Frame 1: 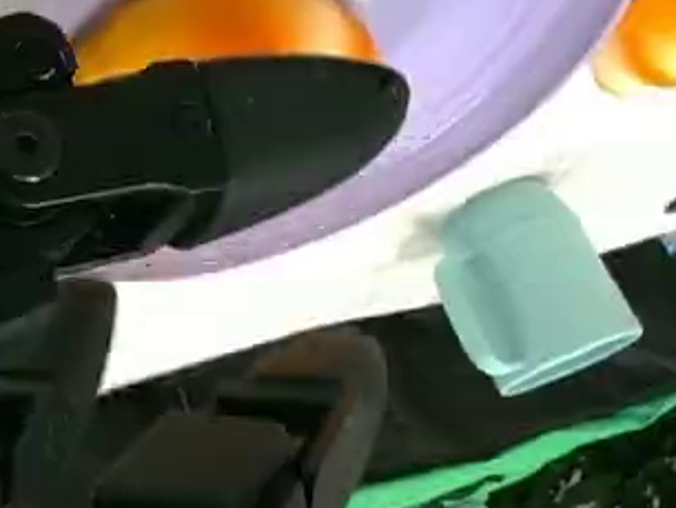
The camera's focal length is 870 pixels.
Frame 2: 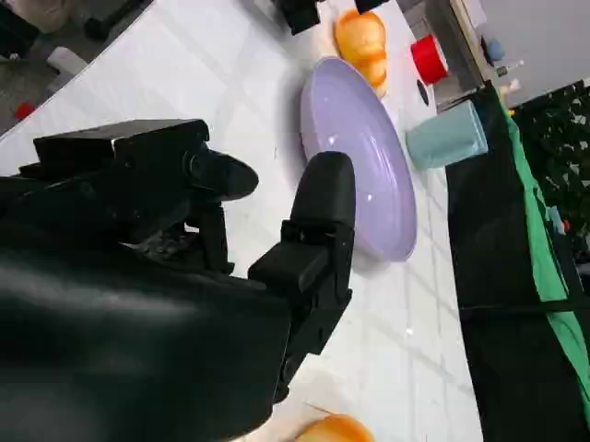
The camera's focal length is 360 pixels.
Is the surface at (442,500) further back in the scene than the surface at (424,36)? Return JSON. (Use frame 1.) {"result": true}
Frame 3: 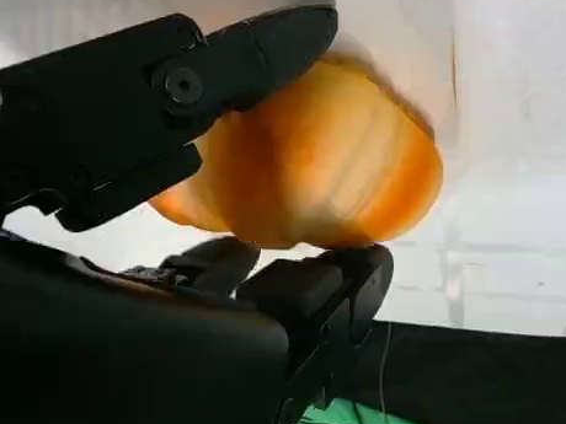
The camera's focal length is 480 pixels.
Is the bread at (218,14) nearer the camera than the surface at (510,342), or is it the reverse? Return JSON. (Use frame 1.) {"result": "bread at (218,14)"}
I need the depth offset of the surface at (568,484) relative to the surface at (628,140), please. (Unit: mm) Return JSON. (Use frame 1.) {"result_mm": 3294}
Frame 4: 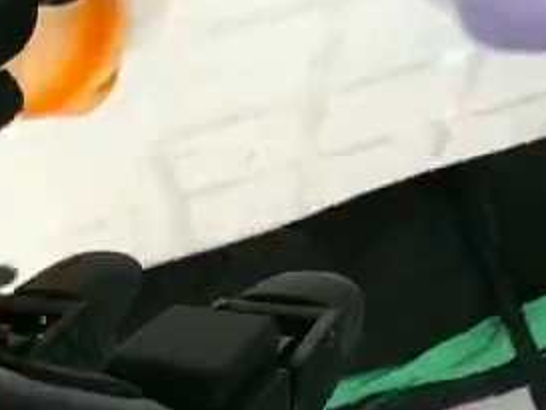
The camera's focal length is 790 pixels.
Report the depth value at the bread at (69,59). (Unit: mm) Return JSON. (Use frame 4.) {"result_mm": 264}
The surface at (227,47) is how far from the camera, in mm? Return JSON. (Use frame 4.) {"result_mm": 352}
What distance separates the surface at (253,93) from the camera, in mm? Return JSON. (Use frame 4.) {"result_mm": 400}
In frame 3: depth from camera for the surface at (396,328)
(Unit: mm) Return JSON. {"result_mm": 730}
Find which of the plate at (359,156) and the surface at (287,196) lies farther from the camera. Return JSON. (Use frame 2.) {"result": "plate at (359,156)"}
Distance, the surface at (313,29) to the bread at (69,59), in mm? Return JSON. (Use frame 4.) {"result_mm": 133}
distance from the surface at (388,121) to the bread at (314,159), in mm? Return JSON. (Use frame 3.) {"result_mm": 32}
